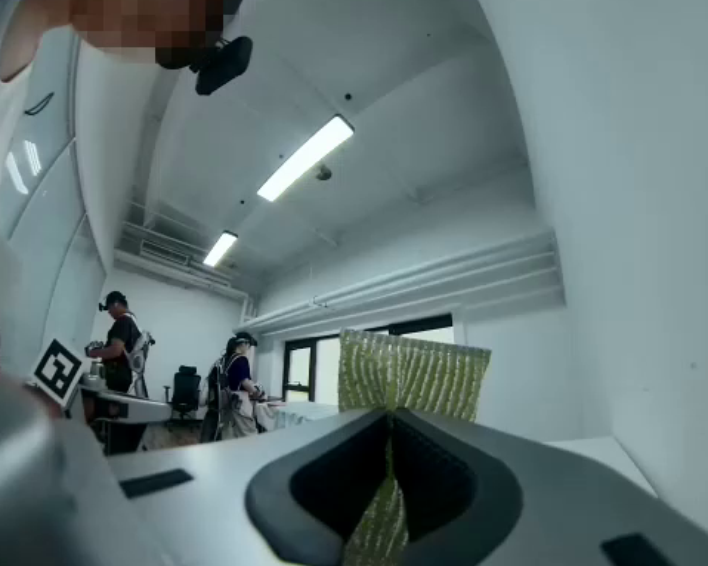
Prompt: Find the depth of pixel [506, 271]. [centimeters] Don't use digits.
Response: one hundred eighty-three centimetres

Prompt: Checking: how far is pixel [281, 186] from pixel [506, 271], in centimeters? Don't use digits.
Response: two hundred forty-two centimetres

Prompt: I'm trying to figure out if pixel [314, 167] or pixel [390, 312] is closer to the camera. Which?
Response: pixel [314, 167]

Prompt: Find the distance between pixel [271, 284] and the camera. [centimeters] Don't use digits.
Response: five hundred eight centimetres

Prompt: What distance is there between pixel [390, 312] and pixel [442, 399], in centimeters? Don't use digits.
Response: two hundred sixty-nine centimetres

Prompt: What is the distance between the camera and pixel [281, 186], in centimeters? Don't use digits.
Response: two hundred twenty-six centimetres

Prompt: Of pixel [442, 399] and pixel [563, 284], which lies nearer to the camera?
Response: pixel [442, 399]

Prompt: Now find how far pixel [563, 284] is from pixel [314, 167]. [centimeters] Don't use digits.
Response: two hundred sixty-one centimetres

